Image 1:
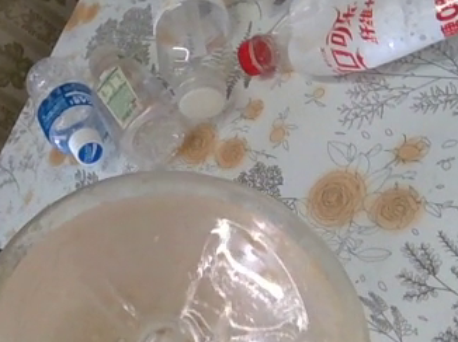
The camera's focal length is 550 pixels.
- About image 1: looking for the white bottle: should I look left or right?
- left
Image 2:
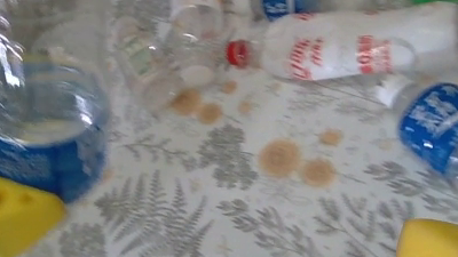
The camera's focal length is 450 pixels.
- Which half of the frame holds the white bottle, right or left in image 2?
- right
